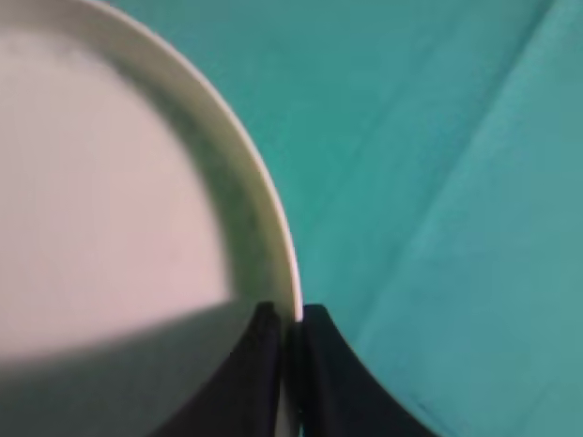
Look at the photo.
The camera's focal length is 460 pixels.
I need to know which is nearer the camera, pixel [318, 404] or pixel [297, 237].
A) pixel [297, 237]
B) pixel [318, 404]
B

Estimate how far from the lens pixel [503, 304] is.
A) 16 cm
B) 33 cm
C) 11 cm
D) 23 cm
A

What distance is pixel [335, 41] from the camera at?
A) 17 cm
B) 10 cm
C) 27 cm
A

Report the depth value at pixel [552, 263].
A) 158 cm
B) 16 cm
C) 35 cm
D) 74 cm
B

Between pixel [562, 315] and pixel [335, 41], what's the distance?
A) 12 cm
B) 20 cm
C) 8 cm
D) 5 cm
A

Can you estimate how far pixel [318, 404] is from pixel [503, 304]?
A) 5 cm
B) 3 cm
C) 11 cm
C

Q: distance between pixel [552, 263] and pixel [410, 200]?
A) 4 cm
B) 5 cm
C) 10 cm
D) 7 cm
B

